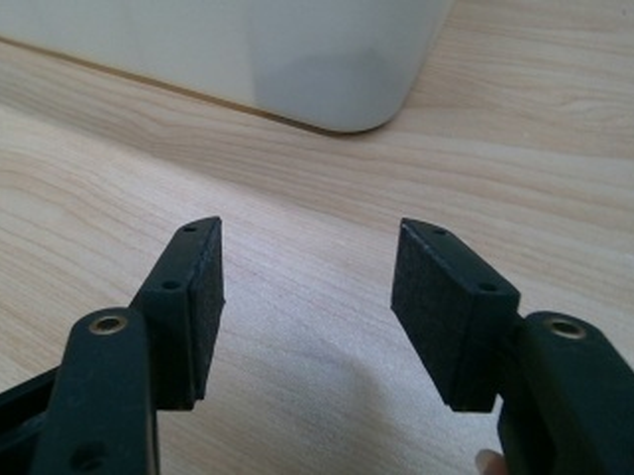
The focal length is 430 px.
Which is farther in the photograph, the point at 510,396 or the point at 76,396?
the point at 510,396

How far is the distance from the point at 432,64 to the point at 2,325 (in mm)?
213

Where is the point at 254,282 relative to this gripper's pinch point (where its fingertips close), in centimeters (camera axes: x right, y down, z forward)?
(-1.8, 0.6, 2.6)

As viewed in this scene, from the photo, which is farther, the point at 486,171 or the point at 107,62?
the point at 107,62

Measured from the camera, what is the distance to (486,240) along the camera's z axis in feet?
0.502

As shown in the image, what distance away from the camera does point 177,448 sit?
10.8cm

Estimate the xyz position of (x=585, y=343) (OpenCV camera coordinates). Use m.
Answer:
(0.040, 0.016, 0.068)

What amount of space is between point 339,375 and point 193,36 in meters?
0.137

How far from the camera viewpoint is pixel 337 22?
14.0cm

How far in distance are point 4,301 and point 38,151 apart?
0.239ft

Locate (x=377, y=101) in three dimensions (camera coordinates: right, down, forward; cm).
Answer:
(2.3, -5.2, 16.7)

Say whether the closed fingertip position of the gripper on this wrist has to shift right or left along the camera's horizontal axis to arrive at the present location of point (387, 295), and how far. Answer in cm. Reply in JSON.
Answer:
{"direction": "right", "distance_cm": 2.4}

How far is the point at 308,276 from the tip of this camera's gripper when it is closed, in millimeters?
29

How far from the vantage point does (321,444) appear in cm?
11.1

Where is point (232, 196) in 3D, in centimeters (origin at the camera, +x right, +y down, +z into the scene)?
(-3.2, -1.5, 16.0)

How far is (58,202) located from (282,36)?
104 millimetres

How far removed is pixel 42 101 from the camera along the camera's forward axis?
19.1cm

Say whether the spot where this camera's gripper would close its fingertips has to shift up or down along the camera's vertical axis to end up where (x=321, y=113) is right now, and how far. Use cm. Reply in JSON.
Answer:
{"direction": "up", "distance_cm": 5.8}

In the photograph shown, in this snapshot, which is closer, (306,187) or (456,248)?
(456,248)

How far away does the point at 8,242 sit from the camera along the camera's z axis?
0.143 m

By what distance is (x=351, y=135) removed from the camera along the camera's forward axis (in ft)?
0.599

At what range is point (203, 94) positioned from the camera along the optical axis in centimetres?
18.8

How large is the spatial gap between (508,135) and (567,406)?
0.153 metres

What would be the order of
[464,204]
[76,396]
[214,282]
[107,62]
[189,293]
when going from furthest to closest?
[107,62]
[464,204]
[214,282]
[189,293]
[76,396]

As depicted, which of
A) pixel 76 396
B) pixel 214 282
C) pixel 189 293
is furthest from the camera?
pixel 214 282

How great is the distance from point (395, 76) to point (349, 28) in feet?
0.091

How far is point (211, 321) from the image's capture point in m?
0.085
